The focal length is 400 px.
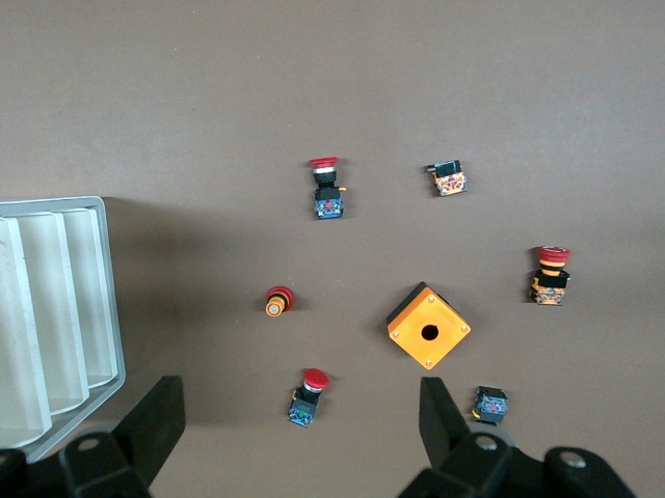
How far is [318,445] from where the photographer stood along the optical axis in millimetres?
614

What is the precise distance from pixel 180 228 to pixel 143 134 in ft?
0.443

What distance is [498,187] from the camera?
0.529 m

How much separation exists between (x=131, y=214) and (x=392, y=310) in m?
0.391

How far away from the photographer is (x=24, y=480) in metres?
0.097

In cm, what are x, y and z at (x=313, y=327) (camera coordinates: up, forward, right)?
(-10.6, 57.9, -3.2)

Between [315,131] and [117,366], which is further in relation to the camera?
[117,366]

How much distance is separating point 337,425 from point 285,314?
7.50 inches

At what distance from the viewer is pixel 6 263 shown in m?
0.412

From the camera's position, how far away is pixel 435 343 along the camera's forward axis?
51.0 centimetres

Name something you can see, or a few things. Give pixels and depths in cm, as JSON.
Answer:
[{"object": "orange cube", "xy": [428, 326], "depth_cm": 51.9}]

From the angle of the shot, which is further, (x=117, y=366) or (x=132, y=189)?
(x=117, y=366)

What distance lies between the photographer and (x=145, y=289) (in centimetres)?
58.2

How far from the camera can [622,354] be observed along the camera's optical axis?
562 mm

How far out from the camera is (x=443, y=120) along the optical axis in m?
0.517

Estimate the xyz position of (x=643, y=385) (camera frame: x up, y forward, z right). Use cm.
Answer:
(-18.8, 56.9, 43.9)

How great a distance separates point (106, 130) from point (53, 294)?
227 millimetres

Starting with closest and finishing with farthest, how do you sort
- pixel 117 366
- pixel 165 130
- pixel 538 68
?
pixel 538 68, pixel 165 130, pixel 117 366
